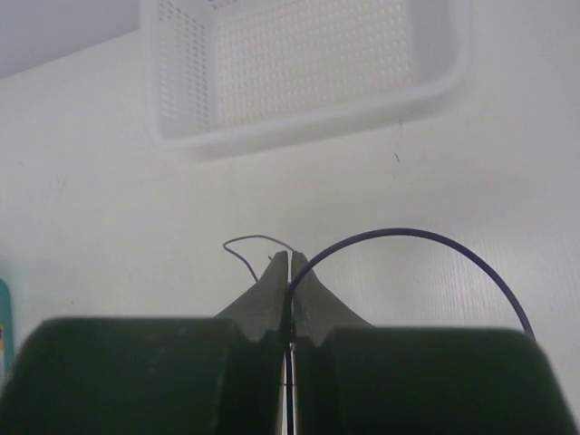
In camera coordinates, the spot at column 82, row 147 has a depth of 605 millimetres.
The estimated depth of the spot at column 547, row 196 from the camera is 392 millimetres.
A string stretched from the spot at column 29, row 391 to the spot at column 462, row 252 would measure 435 millimetres.
From the viewpoint of this photo, the spot at column 29, row 391 is 30 millimetres away.
For the spot at column 298, row 101 versus the spot at column 462, row 252, closer to the camera is the spot at column 462, row 252.
